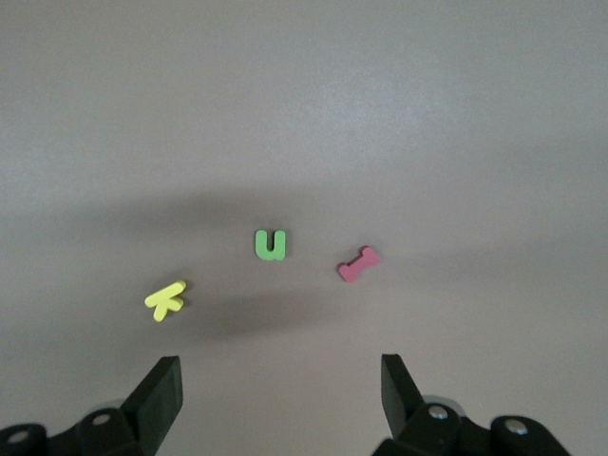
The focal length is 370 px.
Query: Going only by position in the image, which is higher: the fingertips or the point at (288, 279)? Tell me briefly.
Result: The point at (288, 279) is higher in the image.
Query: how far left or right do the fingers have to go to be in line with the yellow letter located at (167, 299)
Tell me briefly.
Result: Best guess: 98 millimeters to the left.
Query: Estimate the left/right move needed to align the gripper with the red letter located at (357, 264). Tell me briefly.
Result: Something like 53 millimeters to the right.
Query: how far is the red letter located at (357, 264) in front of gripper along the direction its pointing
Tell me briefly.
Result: Approx. 133 millimeters.
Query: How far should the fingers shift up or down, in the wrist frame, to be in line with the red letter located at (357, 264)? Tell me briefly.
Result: Should be 17 millimeters up.
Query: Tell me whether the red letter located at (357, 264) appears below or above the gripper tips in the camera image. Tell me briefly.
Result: The red letter located at (357, 264) appears above the gripper tips in the camera image.
